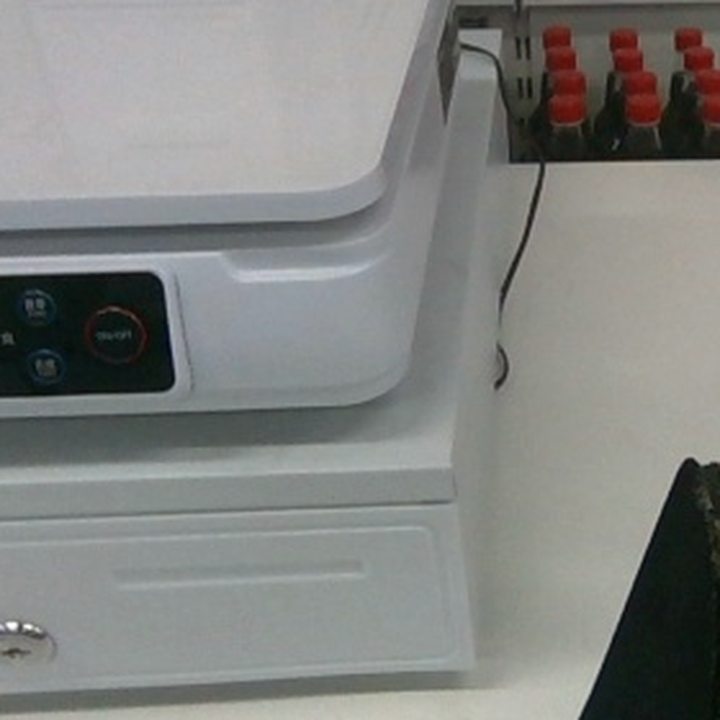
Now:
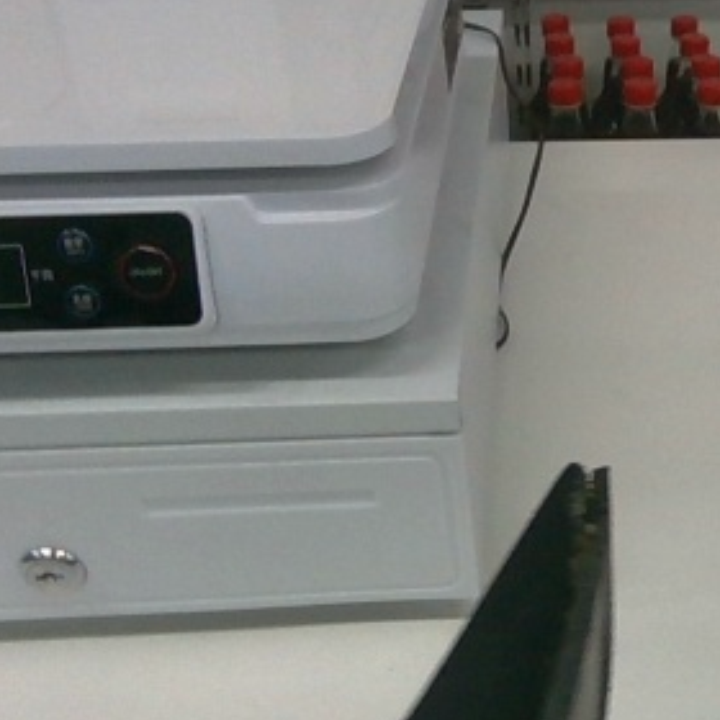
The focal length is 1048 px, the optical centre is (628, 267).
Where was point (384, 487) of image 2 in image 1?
[373, 557]
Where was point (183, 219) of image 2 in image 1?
[154, 279]
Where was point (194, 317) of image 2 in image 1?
[166, 382]
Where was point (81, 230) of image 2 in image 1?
[43, 290]
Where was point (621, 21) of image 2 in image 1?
[623, 34]
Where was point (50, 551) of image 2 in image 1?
[16, 625]
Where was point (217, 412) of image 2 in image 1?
[193, 481]
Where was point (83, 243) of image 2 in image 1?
[46, 304]
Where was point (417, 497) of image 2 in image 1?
[409, 567]
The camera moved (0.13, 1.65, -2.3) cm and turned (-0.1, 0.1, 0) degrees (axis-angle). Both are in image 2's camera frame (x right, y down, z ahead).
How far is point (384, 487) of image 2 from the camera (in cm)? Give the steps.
In image 1: (373, 557)
Lens distortion: small
With the camera's turn undone = (373, 557) rotated by (0.1, -0.1, 0) degrees = (371, 555)
Disparity in y = 555 − 487 = 68 px
Pixels from centre = 555 − 267 = 288 px
Depth = (focal length × move down − pixels from centre × move ahead) / disparity = (1048 × 1.65 − 288 × (-2.3)) / 68 = (1729.2 − (-662.4)) / 68 = 2391.6 / 68 = 35.2 cm
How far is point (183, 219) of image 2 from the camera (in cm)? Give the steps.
In image 1: (154, 279)
Lens distortion: small
With the camera's turn undone = (154, 279) rotated by (0.1, -0.1, 0) degrees = (152, 277)
Disparity in y = 277 − 219 = 58 px
Pixels from centre = 277 − 267 = 10 px
Depth = (focal length × move down − pixels from centre × move ahead) / disparity = (1048 × 1.65 − 10 × (-2.3)) / 58 = (1729.2 − (-23)) / 58 = 1752.2 / 58 = 30.2 cm
